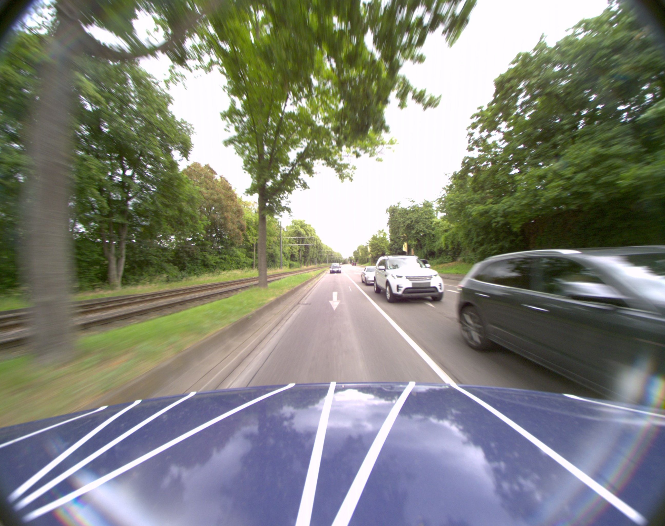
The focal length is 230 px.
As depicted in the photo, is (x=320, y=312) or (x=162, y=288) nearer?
(x=320, y=312)

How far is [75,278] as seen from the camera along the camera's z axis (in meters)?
14.3

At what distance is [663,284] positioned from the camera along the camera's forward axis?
2.53 metres

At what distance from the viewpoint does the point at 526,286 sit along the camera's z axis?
3.36 meters

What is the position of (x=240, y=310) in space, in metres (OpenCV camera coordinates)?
(-2.57, 1.23, 6.41)

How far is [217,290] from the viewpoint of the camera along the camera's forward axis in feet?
55.3

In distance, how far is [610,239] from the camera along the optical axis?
13210mm

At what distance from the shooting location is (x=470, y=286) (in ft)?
13.9

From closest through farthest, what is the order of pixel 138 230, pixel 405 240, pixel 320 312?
pixel 320 312 < pixel 138 230 < pixel 405 240

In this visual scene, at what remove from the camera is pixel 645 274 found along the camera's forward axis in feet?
7.23

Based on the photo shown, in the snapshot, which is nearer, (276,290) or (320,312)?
(320,312)

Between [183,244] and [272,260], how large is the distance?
90.3ft

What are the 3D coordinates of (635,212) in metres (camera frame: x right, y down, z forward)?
(15.62, -2.74, 12.11)

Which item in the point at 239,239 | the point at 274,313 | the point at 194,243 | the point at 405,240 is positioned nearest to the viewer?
the point at 274,313

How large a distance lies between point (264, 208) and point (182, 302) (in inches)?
249

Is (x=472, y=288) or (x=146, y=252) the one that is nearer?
(x=472, y=288)

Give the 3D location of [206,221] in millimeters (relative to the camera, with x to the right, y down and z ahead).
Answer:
(-13066, -4487, 23934)

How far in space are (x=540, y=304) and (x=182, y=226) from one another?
25.0 meters

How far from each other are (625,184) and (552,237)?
1007 cm

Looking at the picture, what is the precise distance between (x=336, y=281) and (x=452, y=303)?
1259cm

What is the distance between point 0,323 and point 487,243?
2788 cm

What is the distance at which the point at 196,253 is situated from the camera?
2584 centimetres

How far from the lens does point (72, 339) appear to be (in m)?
5.96
